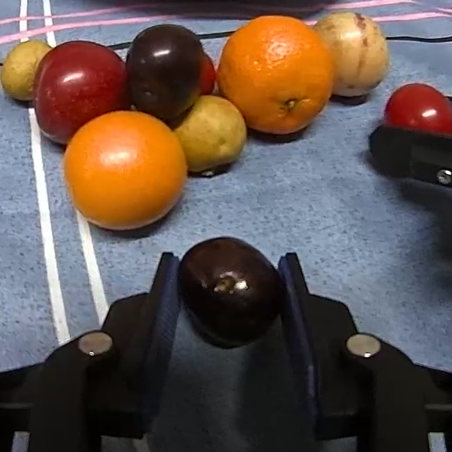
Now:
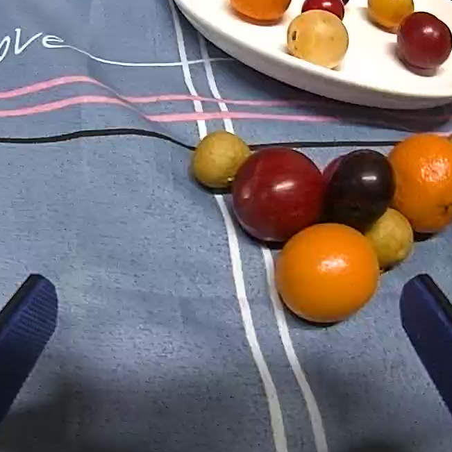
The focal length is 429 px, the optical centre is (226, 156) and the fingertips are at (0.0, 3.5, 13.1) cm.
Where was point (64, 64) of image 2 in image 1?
out of view
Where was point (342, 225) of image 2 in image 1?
[135, 112]
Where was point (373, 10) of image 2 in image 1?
out of view
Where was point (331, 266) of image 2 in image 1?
[115, 158]
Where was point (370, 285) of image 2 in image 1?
[174, 181]
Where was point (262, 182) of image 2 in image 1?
[48, 77]
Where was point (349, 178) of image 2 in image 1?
[140, 57]
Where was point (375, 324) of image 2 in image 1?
[202, 233]
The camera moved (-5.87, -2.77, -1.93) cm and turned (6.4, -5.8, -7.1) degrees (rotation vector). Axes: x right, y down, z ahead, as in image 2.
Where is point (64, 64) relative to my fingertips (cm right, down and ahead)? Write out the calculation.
In image 1: out of view, so can't triangulate
Depth ≈ 22.2 cm
Right of the camera ≈ -9.0 cm
Down from the camera ≈ -5.1 cm
From the fingertips = (right, down, depth) - fingertips = (-9.0, -5.1, 22.2) - (0.0, 3.5, 13.1) = (-9.0, -8.6, 9.1) cm
Between the fingers? no
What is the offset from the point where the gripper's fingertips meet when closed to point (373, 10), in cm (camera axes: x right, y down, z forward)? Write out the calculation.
In image 1: out of view, so can't triangulate
Depth ≈ 31.1 cm
Right of the camera ≈ 11.6 cm
Down from the camera ≈ -11.6 cm
From the fingertips = (right, down, depth) - fingertips = (11.6, -11.6, 31.1) - (0.0, 3.5, 13.1) = (11.6, -15.1, 18.0) cm
Between the fingers? no
